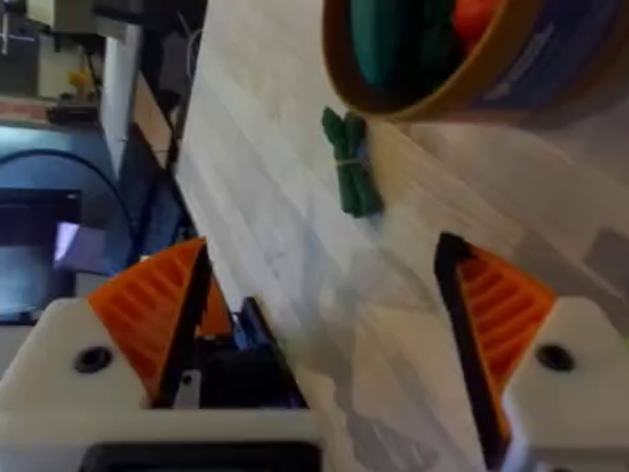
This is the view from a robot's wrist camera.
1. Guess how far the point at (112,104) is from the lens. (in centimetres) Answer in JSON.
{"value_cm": 254.8}
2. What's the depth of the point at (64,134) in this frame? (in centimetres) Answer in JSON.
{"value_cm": 297.4}
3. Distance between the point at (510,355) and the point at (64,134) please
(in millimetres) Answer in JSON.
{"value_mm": 3344}
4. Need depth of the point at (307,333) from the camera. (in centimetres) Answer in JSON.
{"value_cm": 48.6}
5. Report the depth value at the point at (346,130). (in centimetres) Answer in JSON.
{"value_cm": 39.8}
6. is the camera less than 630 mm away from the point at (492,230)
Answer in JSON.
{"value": true}
